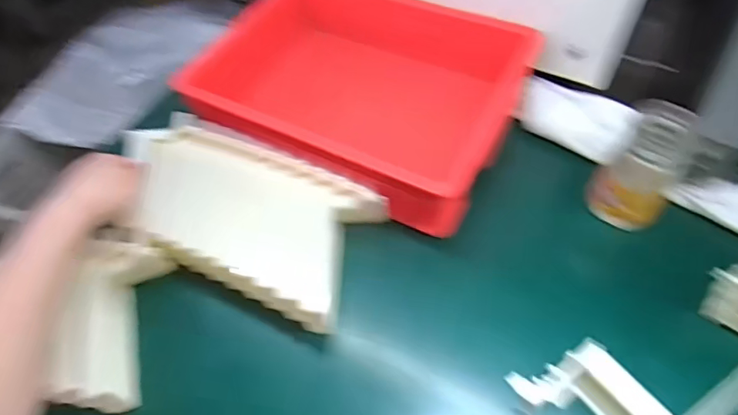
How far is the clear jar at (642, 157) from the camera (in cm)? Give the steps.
Edge pixels: (679, 106), (609, 224)
Physical span: about 13.3 cm
Apparent span = sqrt((679 - 609)^2 + (224 - 106)^2) = 137 px
Focal length: about 500 px
Distance = focal length * physical span / apparent span = 500 * 13.3 / 137 = 48.5 cm
